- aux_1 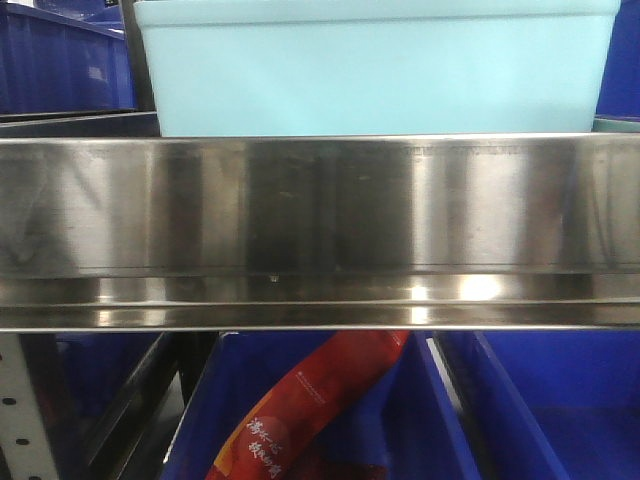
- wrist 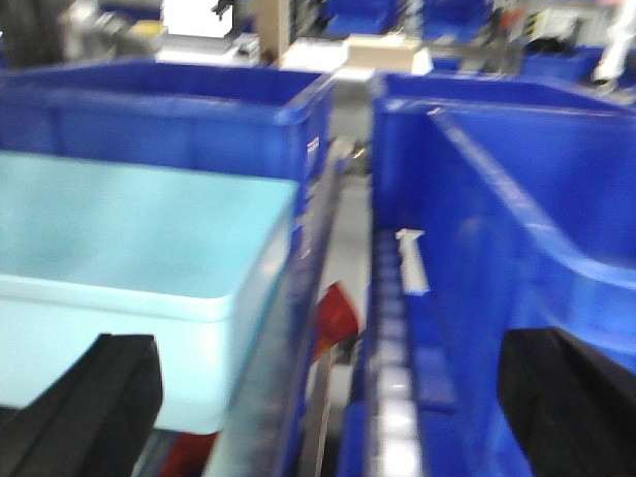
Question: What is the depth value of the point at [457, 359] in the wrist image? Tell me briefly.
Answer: About 394 mm.

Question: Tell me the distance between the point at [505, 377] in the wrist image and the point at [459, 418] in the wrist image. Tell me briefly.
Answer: It comes to 277 mm.

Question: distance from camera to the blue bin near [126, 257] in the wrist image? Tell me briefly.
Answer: 510 mm or so.

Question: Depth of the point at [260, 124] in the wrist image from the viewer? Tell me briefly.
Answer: Depth: 514 mm.

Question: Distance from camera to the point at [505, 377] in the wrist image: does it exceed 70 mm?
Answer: Yes

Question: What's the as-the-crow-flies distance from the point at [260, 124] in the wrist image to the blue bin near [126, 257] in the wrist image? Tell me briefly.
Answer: Approximately 188 mm.

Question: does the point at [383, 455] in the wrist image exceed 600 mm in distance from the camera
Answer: No

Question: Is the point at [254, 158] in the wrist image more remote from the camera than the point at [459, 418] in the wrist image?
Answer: Yes

